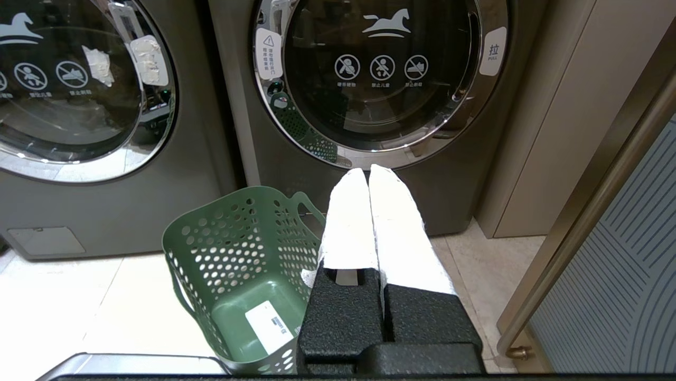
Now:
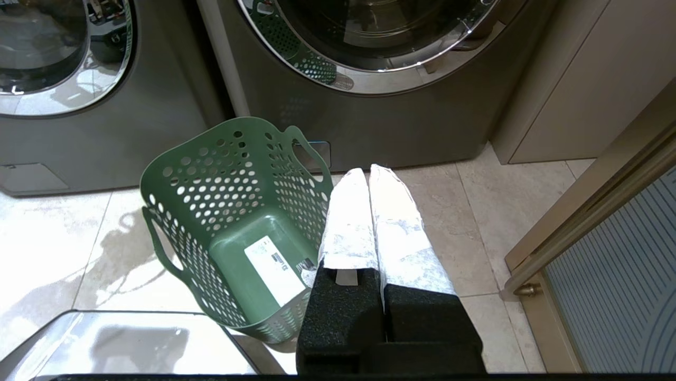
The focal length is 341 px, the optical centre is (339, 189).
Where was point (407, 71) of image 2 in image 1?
[397, 153]
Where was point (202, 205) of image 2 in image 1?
[210, 266]
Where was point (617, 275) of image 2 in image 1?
[591, 324]
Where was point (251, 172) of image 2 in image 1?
[258, 238]
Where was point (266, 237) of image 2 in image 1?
[267, 302]
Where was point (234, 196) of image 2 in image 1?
[240, 260]
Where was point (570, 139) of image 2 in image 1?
[545, 215]
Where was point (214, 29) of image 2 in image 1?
[239, 117]
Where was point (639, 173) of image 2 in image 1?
[582, 222]
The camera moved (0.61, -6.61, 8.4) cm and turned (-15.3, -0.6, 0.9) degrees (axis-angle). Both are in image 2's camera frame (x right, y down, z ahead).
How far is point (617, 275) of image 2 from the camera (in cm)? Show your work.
In image 1: (591, 324)
Lens distortion: small
With the camera's turn undone = (591, 324) rotated by (15.3, 0.6, -0.9) degrees = (582, 224)
Parallax in y = 224 − 275 = -51 px
Pixels from centre = 224 − 189 = 35 px
Depth = (focal length × move down − pixels from centre × move ahead) ÷ parallax = (341 × (-6.61) − 35 × 8.4) ÷ (-51) = (-2254.01 − 294) ÷ (-51) = -2548.01 ÷ (-51) = 50.0 cm
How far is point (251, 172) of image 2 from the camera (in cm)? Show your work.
In image 1: (258, 238)
Lens distortion: small
With the camera's turn undone = (258, 238) rotated by (15.3, 0.6, -0.9) degrees = (262, 148)
Parallax in y = 148 − 172 = -24 px
Pixels from centre = 148 − 189 = -41 px
Depth = (focal length × move down − pixels from centre × move ahead) ÷ parallax = (341 × (-6.61) − (-41) × 8.4) ÷ (-24) = (-2254.01 − (-344.4)) ÷ (-24) = -1909.61 ÷ (-24) = 79.6 cm
